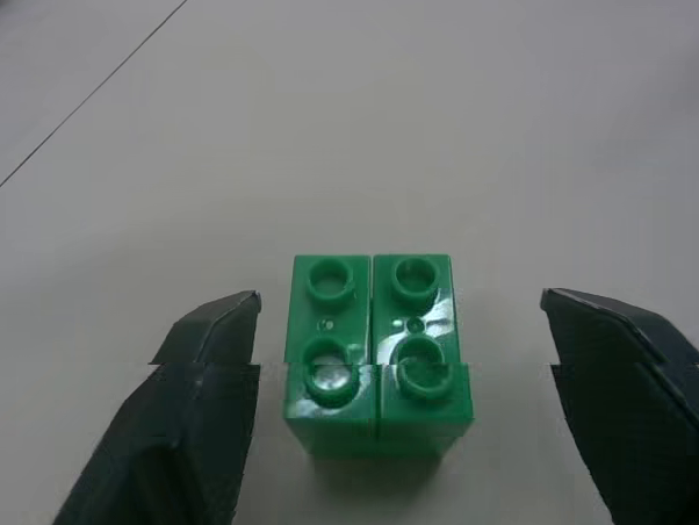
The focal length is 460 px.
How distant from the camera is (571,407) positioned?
0.084 m

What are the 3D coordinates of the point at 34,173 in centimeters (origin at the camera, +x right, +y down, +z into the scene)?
(-11.3, -3.2, 16.3)

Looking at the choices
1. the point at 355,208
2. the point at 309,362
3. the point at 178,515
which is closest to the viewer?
the point at 178,515

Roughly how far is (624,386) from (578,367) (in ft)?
0.046

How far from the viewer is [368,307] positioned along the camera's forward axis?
93mm

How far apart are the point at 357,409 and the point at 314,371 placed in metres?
0.010

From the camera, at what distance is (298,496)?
0.321 ft

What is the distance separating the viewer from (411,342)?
0.283 ft

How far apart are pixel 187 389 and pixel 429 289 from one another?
0.048m

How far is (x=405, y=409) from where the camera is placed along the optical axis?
8.1 cm

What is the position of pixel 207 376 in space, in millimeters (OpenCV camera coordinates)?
(-20, 17, 66)

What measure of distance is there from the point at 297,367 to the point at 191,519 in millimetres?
31

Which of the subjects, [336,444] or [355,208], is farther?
[355,208]

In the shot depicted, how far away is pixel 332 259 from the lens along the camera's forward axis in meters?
0.096

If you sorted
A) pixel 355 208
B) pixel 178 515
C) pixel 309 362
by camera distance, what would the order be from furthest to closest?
1. pixel 355 208
2. pixel 309 362
3. pixel 178 515

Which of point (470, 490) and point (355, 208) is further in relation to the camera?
point (355, 208)

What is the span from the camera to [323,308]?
9.2cm

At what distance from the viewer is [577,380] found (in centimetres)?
8.3

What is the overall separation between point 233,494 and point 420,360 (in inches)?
1.58

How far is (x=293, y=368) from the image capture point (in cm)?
8.6

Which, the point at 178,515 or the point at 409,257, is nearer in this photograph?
the point at 178,515

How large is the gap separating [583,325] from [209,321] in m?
0.065

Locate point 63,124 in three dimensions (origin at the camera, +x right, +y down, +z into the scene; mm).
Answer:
(-110, -53, 176)
